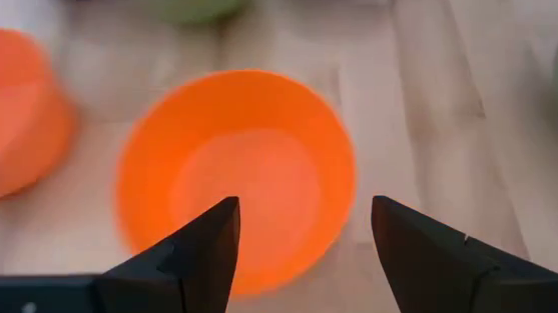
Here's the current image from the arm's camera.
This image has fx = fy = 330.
which one is more distant pixel (x=348, y=33) or pixel (x=16, y=184) Answer: pixel (x=348, y=33)
which one is more distant pixel (x=485, y=34) or pixel (x=279, y=214) Answer: pixel (x=485, y=34)
which one is more distant pixel (x=15, y=25) or pixel (x=337, y=280) Answer: pixel (x=15, y=25)
Could you tell me how far apart pixel (x=348, y=33) and pixel (x=337, y=280) really are, in centimeters? Answer: 18.5
